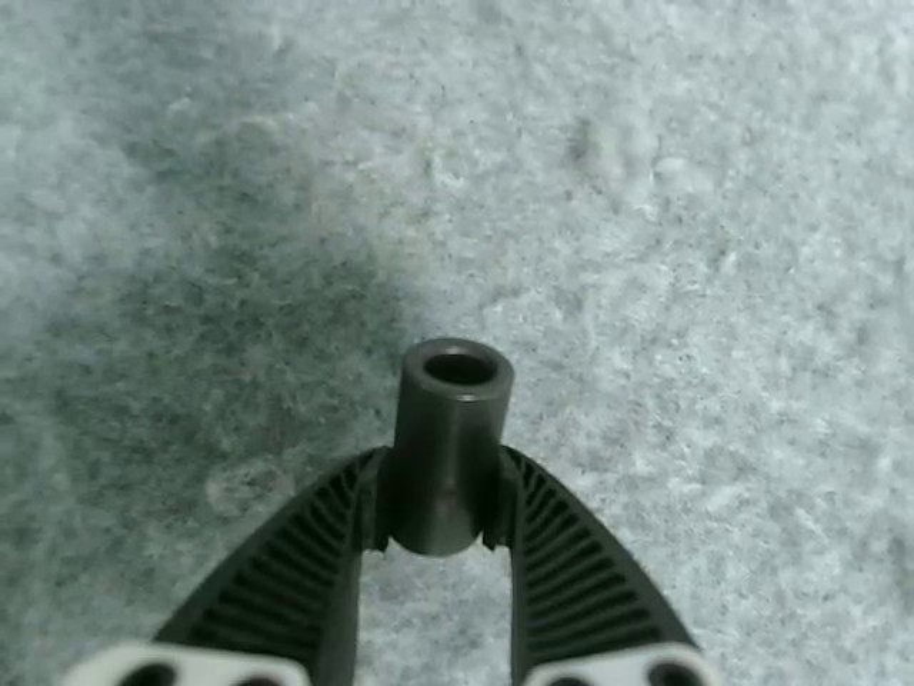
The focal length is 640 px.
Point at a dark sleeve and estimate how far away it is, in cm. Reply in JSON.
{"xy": [449, 428], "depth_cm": 10.7}
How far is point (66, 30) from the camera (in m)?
0.159
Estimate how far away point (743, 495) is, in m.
0.163
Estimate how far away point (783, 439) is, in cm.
16.9
